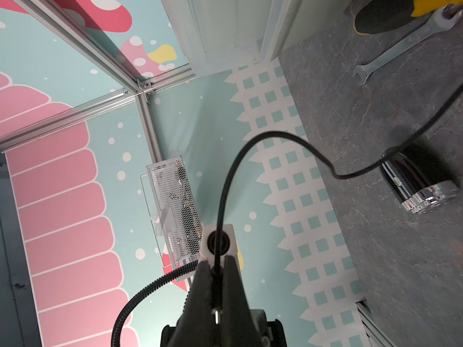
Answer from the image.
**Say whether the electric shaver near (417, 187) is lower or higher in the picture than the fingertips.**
The electric shaver near (417, 187) is higher in the picture.

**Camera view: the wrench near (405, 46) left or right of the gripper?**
Looks like right.

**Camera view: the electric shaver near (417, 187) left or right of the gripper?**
Looks like right.

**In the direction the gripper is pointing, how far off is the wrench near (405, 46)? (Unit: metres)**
0.177 m ahead.

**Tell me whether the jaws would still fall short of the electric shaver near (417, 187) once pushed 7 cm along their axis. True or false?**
true

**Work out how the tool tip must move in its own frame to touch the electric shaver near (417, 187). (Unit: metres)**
You'd move 0.209 m to the right, 0.035 m down and 0.121 m forward.

